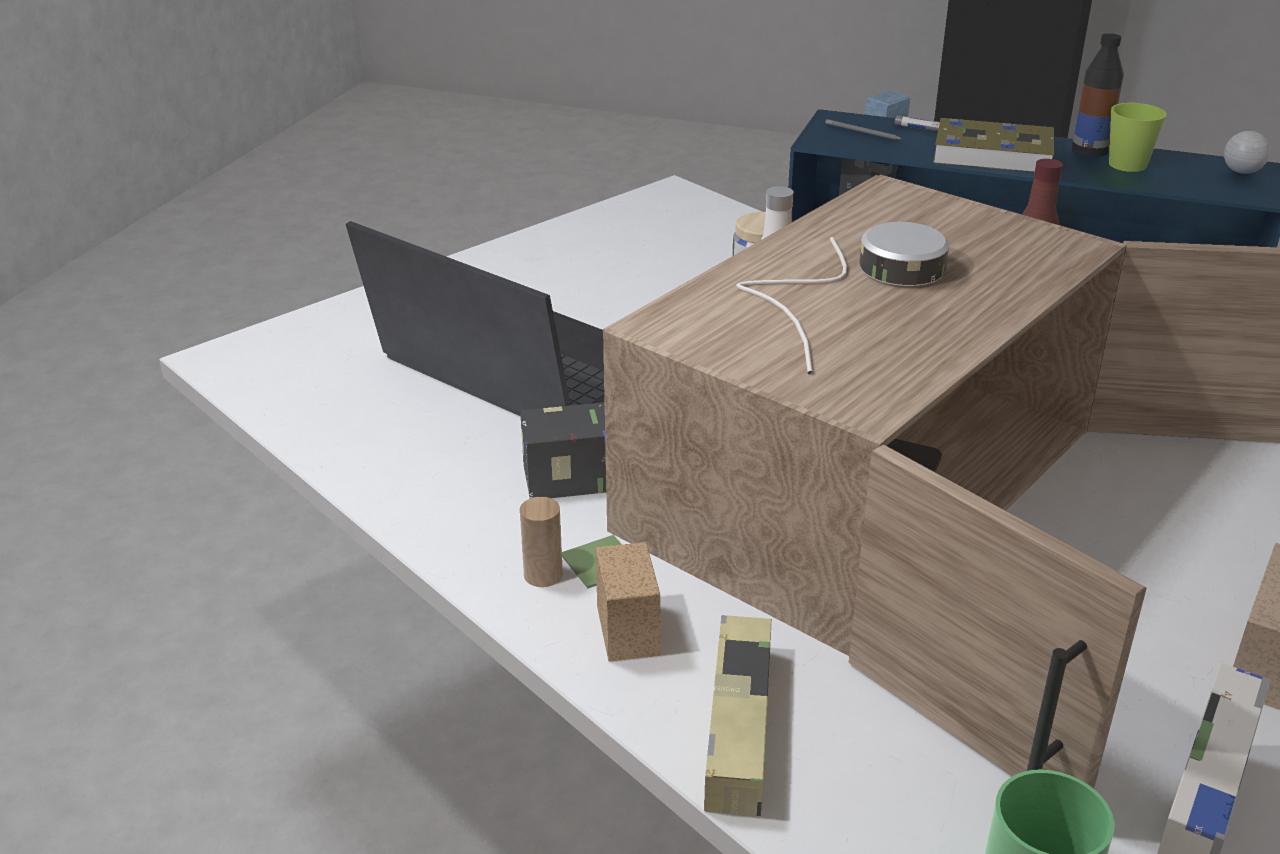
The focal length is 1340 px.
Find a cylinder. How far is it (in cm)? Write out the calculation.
Pixel: (541, 541)
Edge pixels: (539, 497), (543, 586)
Size in the image = sqrt((543 - 539)^2 + (586 - 497)^2) = 89 px
Actual size ≈ 8.7 cm
Distance = focal length * actual size / size in the image = 1340 * 8.7 / 89 = 131.0 cm
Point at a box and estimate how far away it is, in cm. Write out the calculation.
Pixel: (628, 601)
Edge pixels: (623, 544), (634, 658)
Size in the image = sqrt((634 - 623)^2 + (658 - 544)^2) = 115 px
Actual size ≈ 10.2 cm
Distance = focal length * actual size / size in the image = 1340 * 10.2 / 115 = 118.9 cm
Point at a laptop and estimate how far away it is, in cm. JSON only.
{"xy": [476, 327], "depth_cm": 148.5}
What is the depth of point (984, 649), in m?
1.051
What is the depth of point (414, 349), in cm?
159.7
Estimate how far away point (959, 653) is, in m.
1.075
